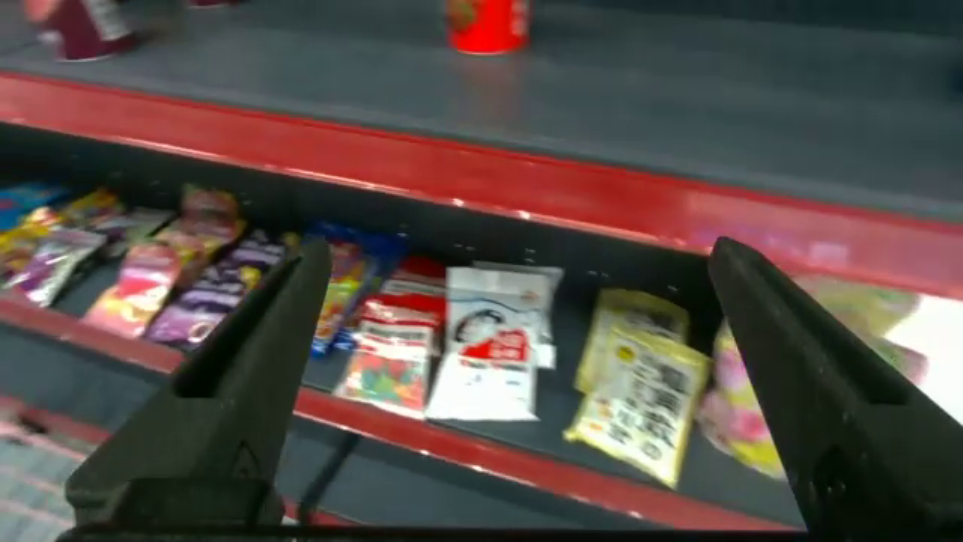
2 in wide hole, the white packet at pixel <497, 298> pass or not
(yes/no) No
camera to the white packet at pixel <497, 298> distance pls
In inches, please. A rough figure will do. Somewhere near 28 in.
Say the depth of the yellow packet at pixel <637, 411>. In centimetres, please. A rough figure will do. 61 cm.
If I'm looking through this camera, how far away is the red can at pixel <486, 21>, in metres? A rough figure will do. The camera is 0.39 m from the red can at pixel <486, 21>.
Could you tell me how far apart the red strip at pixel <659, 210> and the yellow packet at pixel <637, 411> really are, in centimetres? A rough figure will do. approx 40 cm
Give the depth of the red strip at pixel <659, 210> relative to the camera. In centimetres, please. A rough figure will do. About 28 cm.
